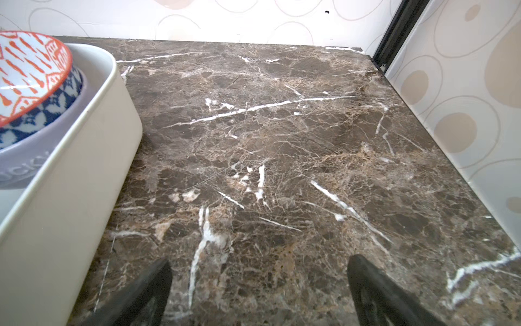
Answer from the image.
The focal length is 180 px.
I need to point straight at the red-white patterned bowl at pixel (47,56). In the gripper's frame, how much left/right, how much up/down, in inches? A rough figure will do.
left 7 inches, then up 4 inches
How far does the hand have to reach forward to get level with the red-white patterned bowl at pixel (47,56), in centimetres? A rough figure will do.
12 centimetres
